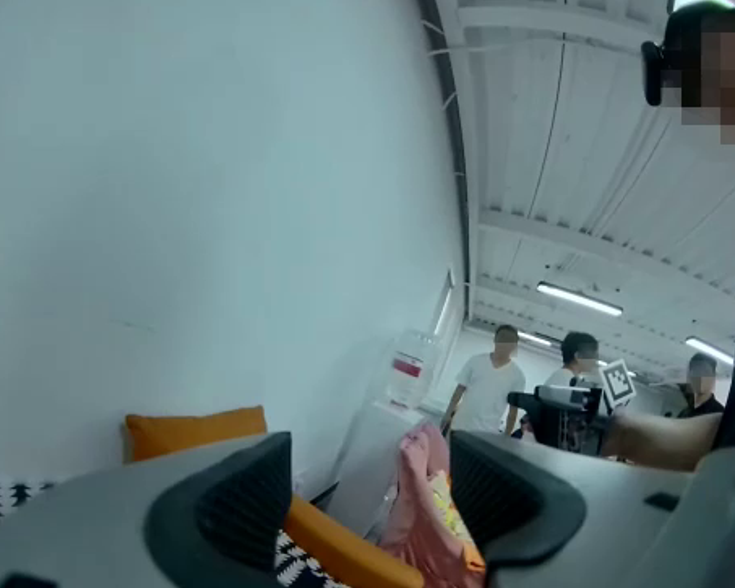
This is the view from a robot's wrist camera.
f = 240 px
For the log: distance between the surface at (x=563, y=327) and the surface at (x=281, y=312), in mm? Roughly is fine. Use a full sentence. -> From the surface at (x=563, y=327) to the surface at (x=281, y=312) it is 5610 mm.
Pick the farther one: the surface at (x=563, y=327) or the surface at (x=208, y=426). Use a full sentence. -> Of the surface at (x=563, y=327) and the surface at (x=208, y=426), the one farther from the camera is the surface at (x=563, y=327).
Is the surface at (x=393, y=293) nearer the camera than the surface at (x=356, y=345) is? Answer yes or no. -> no
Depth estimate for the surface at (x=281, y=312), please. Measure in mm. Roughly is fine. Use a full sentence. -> The surface at (x=281, y=312) appears at a camera distance of 687 mm.
